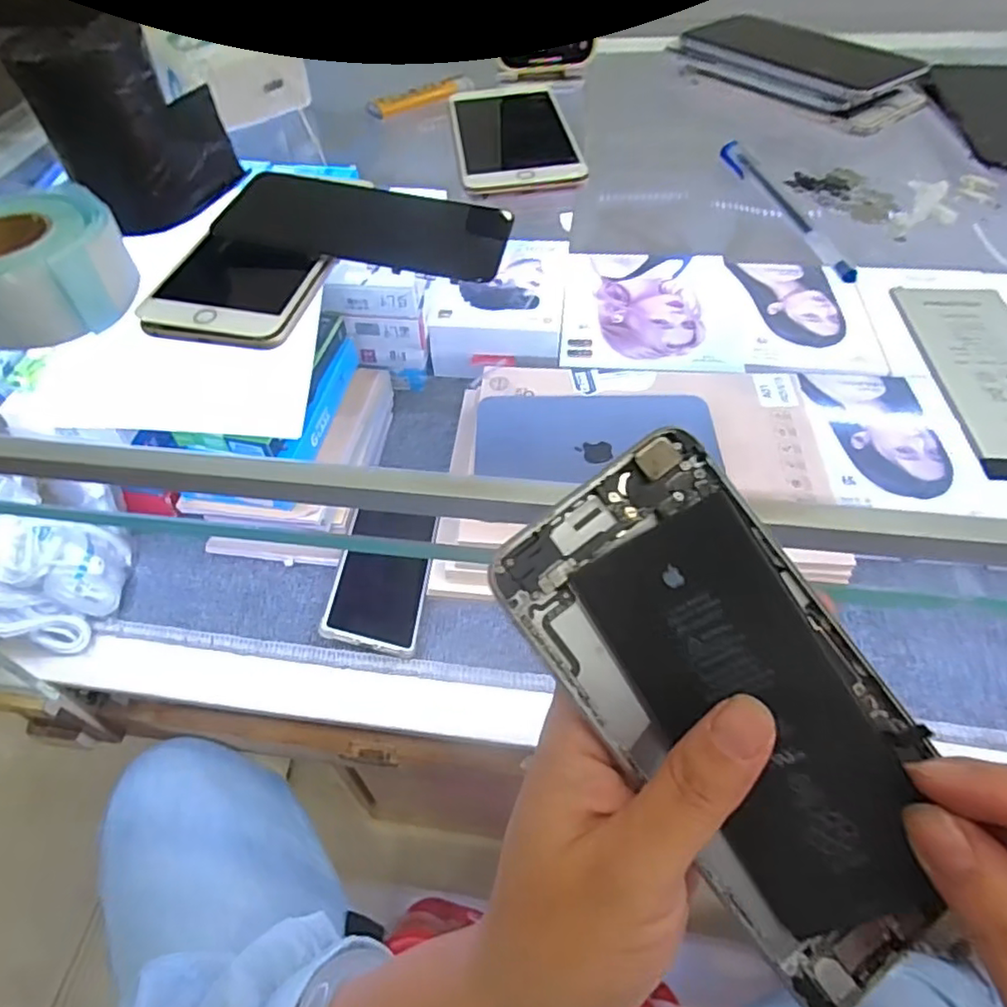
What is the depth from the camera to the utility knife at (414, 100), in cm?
45.9
